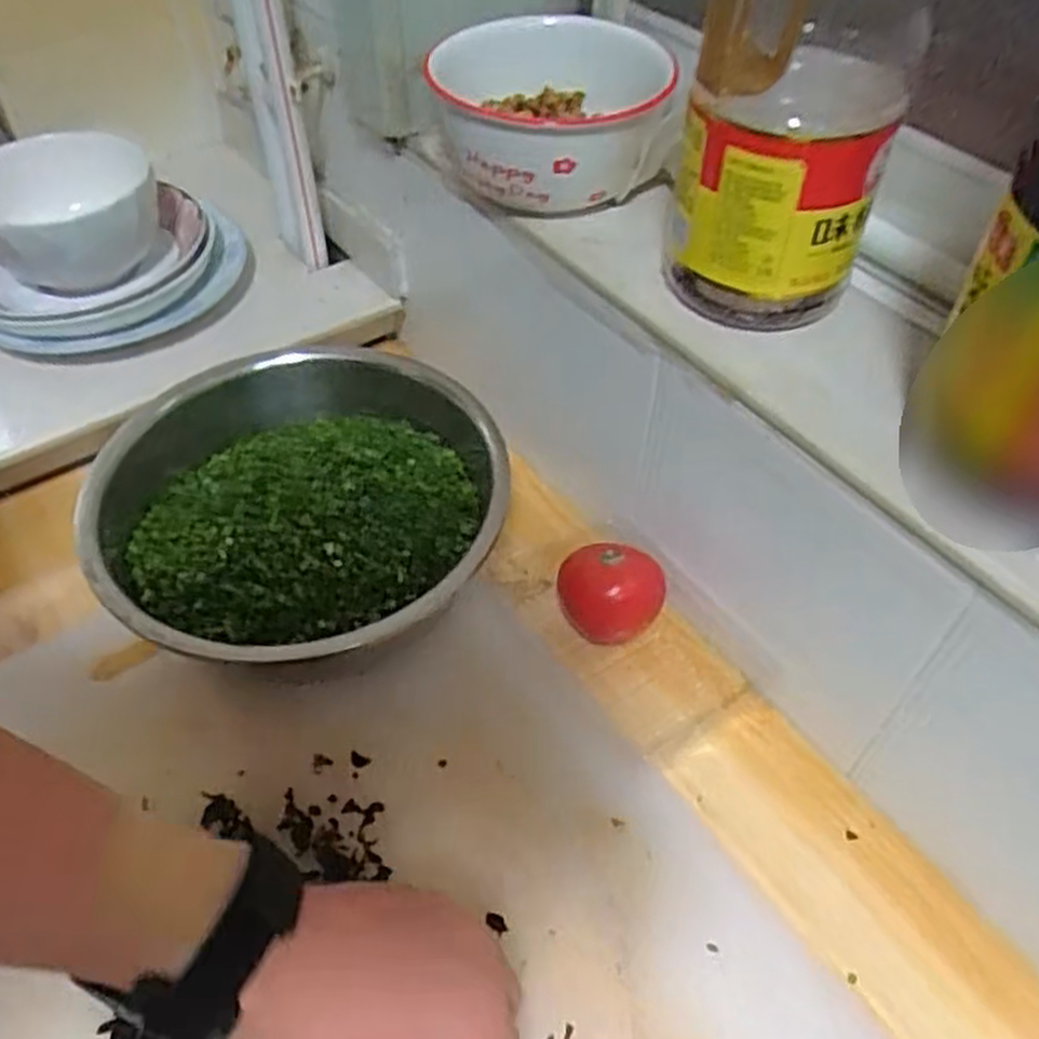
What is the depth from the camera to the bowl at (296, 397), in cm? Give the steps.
Edges: (75, 502), (509, 499)
Real size parallel to the image plane ~ 28.1 cm
Apparent size = sqrt((509 - 75)**2 + (502 - 499)**2) = 434 px
Focal length ~ 850 px
Distance = focal length * real size / apparent size = 850 * 28.1 / 434 = 55.0 cm
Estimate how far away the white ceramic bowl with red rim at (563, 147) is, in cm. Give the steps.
Edges: (423, 77), (679, 77)
Real size parallel to the image plane ~ 15.7 cm
Apparent size = 679 - 423 = 256 px
Distance = focal length * real size / apparent size = 850 * 15.7 / 256 = 52.1 cm
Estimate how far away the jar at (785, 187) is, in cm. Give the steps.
Edges: (817, 46), (721, 324)
Real size parallel to the image plane ~ 14.4 cm
Apparent size = sqrt((817 - 721)**2 + (324 - 46)**2) = 294 px
Distance = focal length * real size / apparent size = 850 * 14.4 / 294 = 41.6 cm
